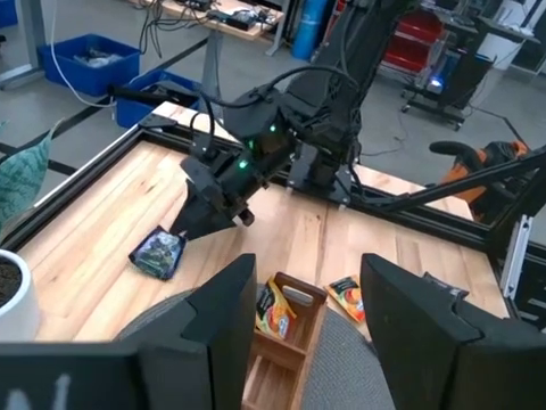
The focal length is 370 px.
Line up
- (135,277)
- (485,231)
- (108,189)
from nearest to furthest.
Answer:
1. (135,277)
2. (108,189)
3. (485,231)

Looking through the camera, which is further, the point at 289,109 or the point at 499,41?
the point at 499,41

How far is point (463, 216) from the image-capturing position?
0.80 metres

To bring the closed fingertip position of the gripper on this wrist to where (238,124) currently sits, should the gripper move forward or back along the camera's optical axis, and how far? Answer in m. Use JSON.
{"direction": "forward", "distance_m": 0.335}

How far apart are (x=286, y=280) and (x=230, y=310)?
1.304ft

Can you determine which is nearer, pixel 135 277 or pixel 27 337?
pixel 27 337

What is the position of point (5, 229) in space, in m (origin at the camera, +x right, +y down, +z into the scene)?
(-0.226, 0.021, 0.310)

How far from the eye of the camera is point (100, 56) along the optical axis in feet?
8.87

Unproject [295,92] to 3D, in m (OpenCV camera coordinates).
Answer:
(0.030, -0.150, 0.492)

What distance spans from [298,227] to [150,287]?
0.892 feet

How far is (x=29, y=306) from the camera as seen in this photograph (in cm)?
36.8

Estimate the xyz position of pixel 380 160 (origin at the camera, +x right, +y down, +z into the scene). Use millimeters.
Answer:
(821, -343, 2806)

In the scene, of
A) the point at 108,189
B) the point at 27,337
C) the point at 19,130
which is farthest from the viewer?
the point at 19,130

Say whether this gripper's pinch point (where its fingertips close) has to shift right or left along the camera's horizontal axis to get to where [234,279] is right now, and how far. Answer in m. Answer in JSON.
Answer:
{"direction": "left", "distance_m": 0.020}

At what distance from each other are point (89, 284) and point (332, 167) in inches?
17.45

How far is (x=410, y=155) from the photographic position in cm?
299.9

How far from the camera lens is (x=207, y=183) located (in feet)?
1.44

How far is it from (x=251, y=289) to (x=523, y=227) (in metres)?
0.73

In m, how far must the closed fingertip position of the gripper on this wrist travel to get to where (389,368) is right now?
0.03

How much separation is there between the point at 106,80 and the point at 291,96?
2350mm

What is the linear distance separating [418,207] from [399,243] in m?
0.11

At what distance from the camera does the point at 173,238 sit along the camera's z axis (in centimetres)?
52.2

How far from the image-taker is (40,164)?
335 millimetres

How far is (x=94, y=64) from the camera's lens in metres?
2.40

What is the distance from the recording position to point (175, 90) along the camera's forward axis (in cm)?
243.3

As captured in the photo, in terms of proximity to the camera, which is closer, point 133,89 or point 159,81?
point 133,89

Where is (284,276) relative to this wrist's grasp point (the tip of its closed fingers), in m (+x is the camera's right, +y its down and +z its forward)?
(0.004, 0.069, 0.352)
